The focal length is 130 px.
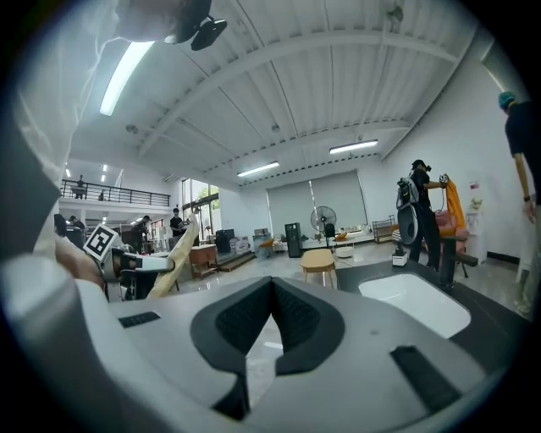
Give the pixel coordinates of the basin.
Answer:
(414,304)

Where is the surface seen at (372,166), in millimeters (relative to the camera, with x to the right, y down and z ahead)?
(3774, -1842, 3747)

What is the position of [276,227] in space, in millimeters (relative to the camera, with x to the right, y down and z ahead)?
(240, 430, 5097)

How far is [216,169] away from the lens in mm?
3538

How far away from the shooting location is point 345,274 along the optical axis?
683mm

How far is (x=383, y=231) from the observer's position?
3.360 m

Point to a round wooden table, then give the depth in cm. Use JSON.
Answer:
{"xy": [320, 259], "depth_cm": 198.9}

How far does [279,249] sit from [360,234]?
9.734ft

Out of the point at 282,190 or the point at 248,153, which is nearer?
the point at 248,153

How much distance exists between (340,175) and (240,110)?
4.183 m

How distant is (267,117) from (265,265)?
141.88 inches

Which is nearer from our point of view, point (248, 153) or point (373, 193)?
point (248, 153)

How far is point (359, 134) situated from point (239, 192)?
4910 mm

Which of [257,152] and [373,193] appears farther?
[373,193]

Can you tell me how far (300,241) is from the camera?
4.120 meters

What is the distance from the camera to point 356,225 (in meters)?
4.175

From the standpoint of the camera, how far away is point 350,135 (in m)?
2.611

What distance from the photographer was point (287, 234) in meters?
4.001

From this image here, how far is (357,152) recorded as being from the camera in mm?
3549
